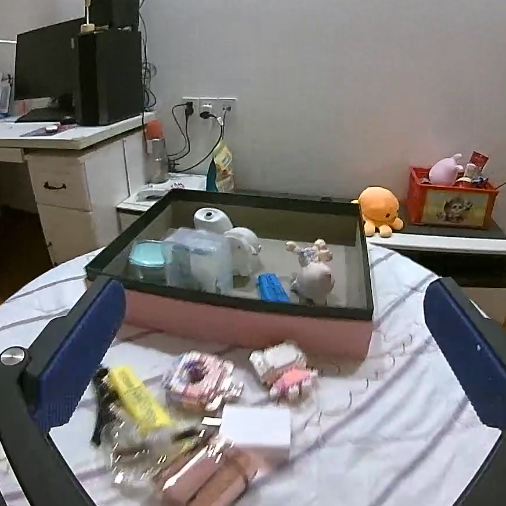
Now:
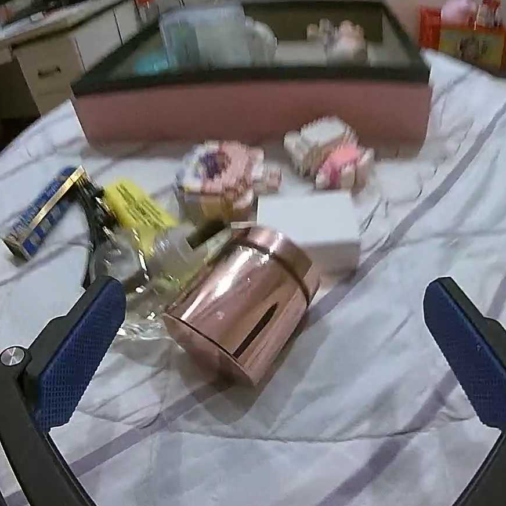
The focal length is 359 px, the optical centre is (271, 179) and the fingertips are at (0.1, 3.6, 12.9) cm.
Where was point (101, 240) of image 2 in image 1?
[108, 417]
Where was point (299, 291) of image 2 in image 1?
[240, 477]
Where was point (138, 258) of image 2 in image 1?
[135, 431]
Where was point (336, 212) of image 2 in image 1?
[277, 423]
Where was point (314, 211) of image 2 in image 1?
[261, 421]
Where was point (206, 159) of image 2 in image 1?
[189, 366]
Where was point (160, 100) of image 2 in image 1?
[157, 304]
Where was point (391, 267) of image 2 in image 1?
[313, 463]
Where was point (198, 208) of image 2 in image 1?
[180, 404]
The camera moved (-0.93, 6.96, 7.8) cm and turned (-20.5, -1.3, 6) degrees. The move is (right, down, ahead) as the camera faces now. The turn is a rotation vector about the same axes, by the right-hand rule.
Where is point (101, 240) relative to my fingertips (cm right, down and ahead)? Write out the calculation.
Same point in image 1: (108, 417)
Lens distortion: too large to triangulate
Depth by eye ≈ 18.3 cm
Right of the camera ≈ -9.6 cm
Down from the camera ≈ 3.4 cm
From the fingertips = (right, down, depth) - fingertips = (-9.6, 3.4, 18.3) - (0.1, 3.6, 12.9) = (-9.7, -0.2, 5.4) cm
Between the fingers? no
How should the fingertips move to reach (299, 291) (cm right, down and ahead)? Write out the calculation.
Same point in image 1: (240, 477)
Lens distortion: large, but it has little effect on this depth
With the camera's turn undone = (240, 477) rotated by (20.5, 1.3, -6) degrees = (273, 305)
Parallax in x = 273 - 299 = -26 px
Pixels from centre = 273 - 271 = 2 px
Depth = (focal length · move right - pixels from centre · move ahead) / parallax = (359 · (-0.93) - 2 · 7.8) / (-26) = (-333.87 - 15.6) / (-26) = -349.47 / (-26) = 13.4 cm
Right of the camera ≈ 1.1 cm
Down from the camera ≈ 4.4 cm
From the fingertips = (right, down, depth) - fingertips = (1.1, 4.4, 13.4) - (0.1, 3.6, 12.9) = (1.0, 0.8, 0.5) cm
Between the fingers? yes
